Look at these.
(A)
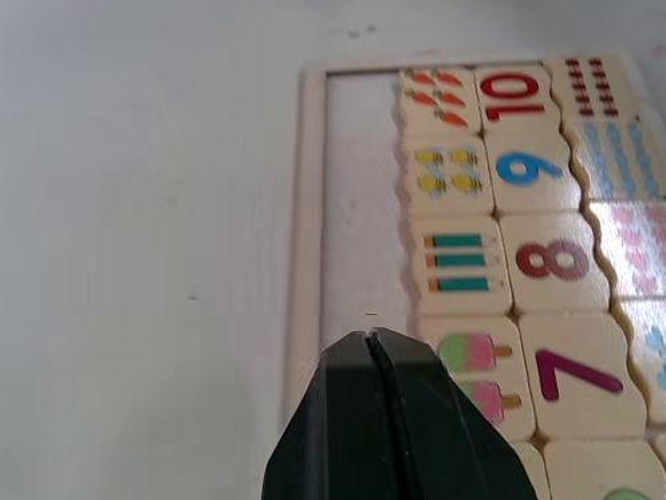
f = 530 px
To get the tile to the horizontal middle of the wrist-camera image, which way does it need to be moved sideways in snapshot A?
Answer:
left
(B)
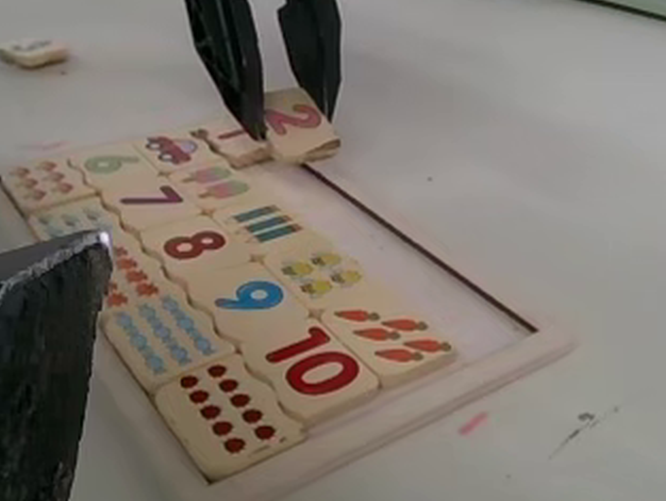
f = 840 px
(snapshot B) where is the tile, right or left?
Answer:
left
